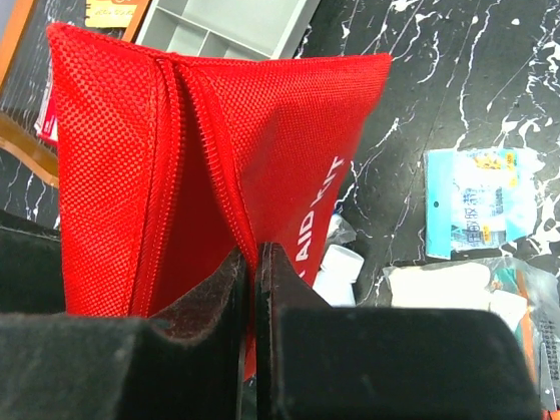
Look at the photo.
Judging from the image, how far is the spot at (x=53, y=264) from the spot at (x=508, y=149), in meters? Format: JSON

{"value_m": 0.284}

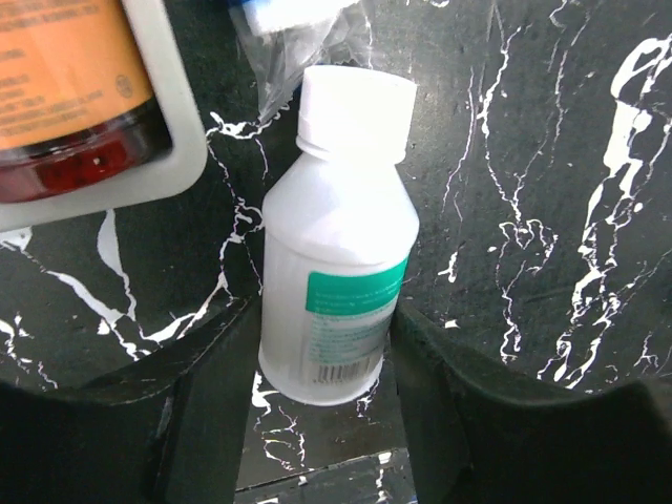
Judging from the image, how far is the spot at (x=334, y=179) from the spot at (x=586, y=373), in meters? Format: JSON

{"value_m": 0.236}

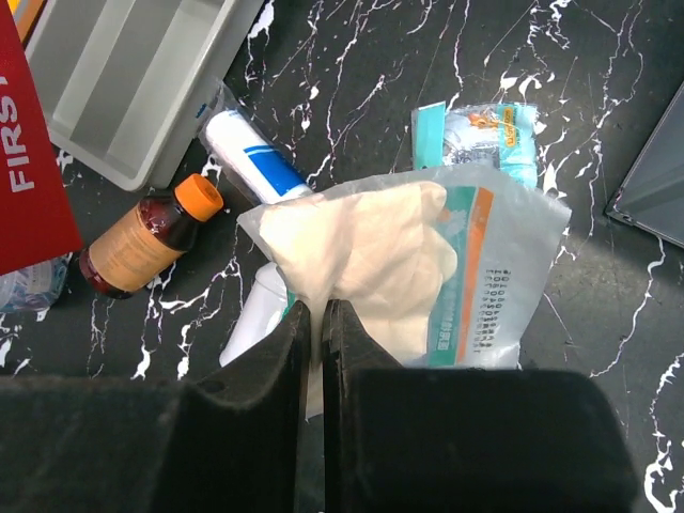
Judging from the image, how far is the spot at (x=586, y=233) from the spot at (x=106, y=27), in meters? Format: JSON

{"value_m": 0.381}

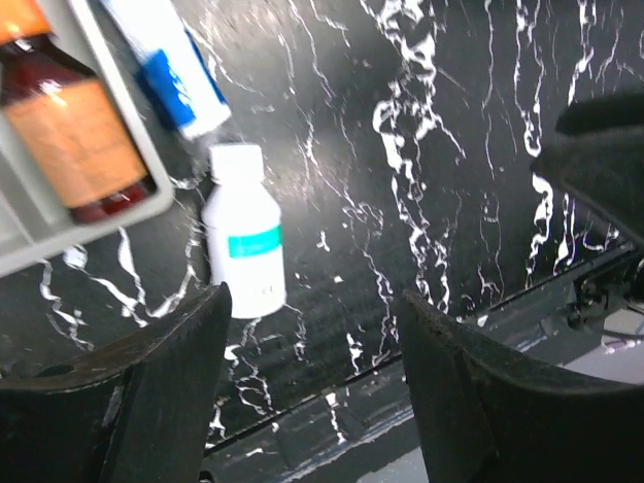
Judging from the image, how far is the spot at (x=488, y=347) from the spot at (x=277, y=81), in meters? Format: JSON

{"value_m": 0.211}

